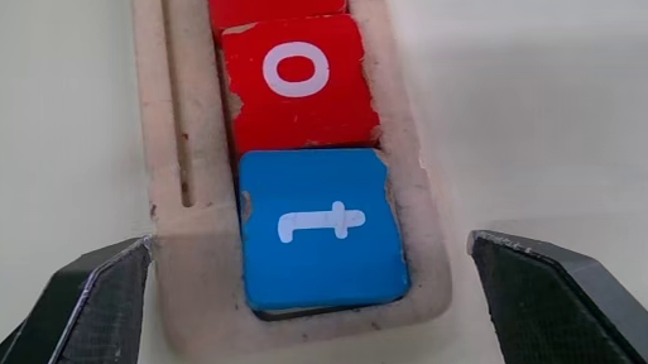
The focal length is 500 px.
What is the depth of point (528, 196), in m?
0.107
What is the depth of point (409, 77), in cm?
11.7
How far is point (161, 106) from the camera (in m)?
0.117
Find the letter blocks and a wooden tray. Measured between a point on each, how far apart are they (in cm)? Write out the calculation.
Letter blocks: pixel (292, 82), depth ≈ 10.7 cm
Wooden tray: pixel (293, 335), depth ≈ 10.1 cm
Offset across the image ≈ 5.3 cm
Depth offset = 10.7 - 10.1 = 0.6 cm
Straight-line distance = sqrt(offset across the image^2 + depth offset^2) = sqrt(5.3^2 + 0.6^2) = 5.3 cm
